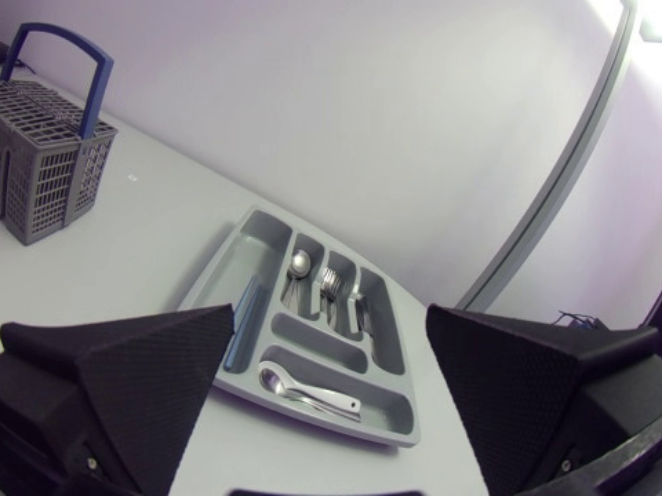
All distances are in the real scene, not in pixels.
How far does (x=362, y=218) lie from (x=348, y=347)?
52.4 cm

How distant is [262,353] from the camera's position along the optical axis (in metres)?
0.29

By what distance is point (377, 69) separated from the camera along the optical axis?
2.235 ft

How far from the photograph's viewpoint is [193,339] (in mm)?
73

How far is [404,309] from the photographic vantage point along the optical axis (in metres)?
0.68

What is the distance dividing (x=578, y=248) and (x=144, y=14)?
1643 mm

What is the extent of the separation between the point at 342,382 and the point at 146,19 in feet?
3.06

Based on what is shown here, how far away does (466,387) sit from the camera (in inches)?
2.91

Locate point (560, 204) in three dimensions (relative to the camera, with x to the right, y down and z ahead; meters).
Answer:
(0.535, -0.094, 0.584)

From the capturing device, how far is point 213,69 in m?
0.65

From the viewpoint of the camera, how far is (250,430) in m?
0.24

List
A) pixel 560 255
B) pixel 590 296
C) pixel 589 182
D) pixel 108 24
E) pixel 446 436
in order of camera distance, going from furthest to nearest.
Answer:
pixel 590 296
pixel 560 255
pixel 589 182
pixel 108 24
pixel 446 436

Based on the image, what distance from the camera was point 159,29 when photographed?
57.9 centimetres

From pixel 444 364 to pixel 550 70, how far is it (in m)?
1.05

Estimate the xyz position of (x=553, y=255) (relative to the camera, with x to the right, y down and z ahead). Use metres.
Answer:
(0.810, 0.038, 0.936)

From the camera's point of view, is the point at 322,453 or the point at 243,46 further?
the point at 243,46

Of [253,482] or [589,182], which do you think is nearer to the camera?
[253,482]

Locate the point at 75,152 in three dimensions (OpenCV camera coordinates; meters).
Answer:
(-0.272, -0.097, 0.239)

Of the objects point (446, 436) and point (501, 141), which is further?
point (501, 141)

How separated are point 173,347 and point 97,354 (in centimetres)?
2.5

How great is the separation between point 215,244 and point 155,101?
50.8cm

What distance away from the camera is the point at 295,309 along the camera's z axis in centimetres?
44.3

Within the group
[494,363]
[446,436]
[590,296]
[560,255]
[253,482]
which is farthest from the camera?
[590,296]
